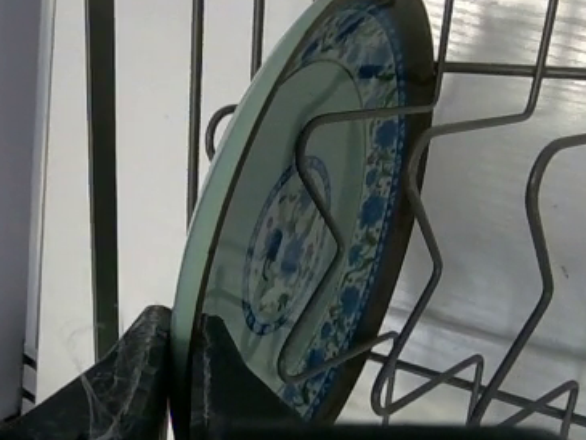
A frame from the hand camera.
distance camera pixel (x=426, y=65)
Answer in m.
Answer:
It's 0.217 metres away.
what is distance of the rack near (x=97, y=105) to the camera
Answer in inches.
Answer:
6.6 inches.
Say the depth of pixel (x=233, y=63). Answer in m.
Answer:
The camera is 0.281 metres from pixel (x=233, y=63).
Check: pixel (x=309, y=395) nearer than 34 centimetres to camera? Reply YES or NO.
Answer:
YES
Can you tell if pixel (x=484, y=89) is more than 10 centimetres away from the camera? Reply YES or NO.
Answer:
YES
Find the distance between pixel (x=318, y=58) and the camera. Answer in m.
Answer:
Its depth is about 0.167 metres.
